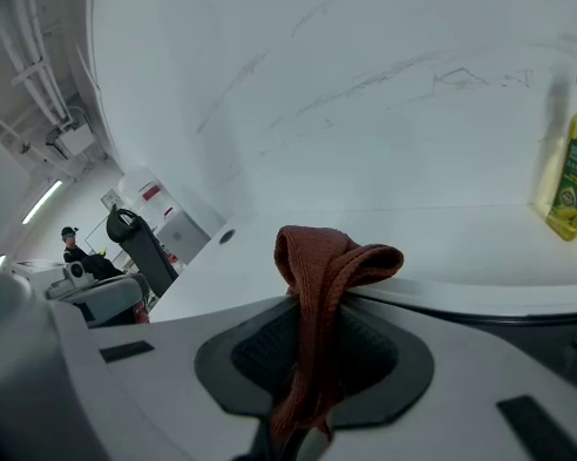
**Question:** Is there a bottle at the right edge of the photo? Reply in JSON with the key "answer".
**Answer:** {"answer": "yes"}

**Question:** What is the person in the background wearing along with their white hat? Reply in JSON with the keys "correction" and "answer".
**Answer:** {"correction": "The hat is black, not white.", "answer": "dark clothing"}

**Question:** Along the viewing direction, how far away is the spot at (x=457, y=211)?
**Answer:** About 19.1 centimetres

**Question:** camera to the spot at (x=163, y=187) distance pls
**Answer:** About 125.4 centimetres

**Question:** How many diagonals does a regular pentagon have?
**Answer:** A regular pentagon has five diagonals.

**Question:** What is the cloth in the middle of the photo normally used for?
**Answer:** It is normally used for wiping and drying surfaces.

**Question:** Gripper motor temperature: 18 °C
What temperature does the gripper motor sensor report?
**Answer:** The gripper motor sensor reports 18 °C.

**Question:** Tell me which of the cloth located at (x=323, y=284) and the spot at (x=241, y=269) sits nearer to the lens.
**Answer:** The cloth located at (x=323, y=284)

